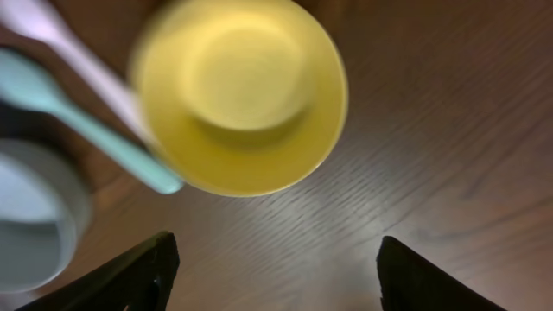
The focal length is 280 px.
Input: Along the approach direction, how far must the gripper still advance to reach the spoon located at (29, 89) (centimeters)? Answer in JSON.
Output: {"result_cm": 13}
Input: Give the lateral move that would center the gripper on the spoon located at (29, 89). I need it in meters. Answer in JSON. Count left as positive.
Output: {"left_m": 0.17}
